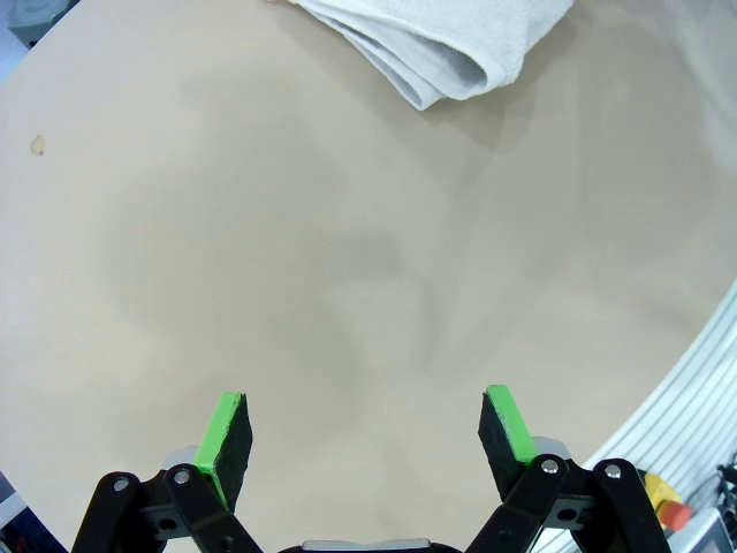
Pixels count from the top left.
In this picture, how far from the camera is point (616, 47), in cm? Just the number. 28.2
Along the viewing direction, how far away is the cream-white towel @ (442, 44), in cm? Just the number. 26.8
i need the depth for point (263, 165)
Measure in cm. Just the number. 26.6
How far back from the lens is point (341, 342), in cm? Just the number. 27.6
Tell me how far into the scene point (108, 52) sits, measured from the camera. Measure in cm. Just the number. 25.1
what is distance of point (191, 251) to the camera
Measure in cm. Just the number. 26.6
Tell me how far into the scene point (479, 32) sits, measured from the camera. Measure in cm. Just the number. 26.5
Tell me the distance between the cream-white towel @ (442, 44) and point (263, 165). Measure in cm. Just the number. 15.8
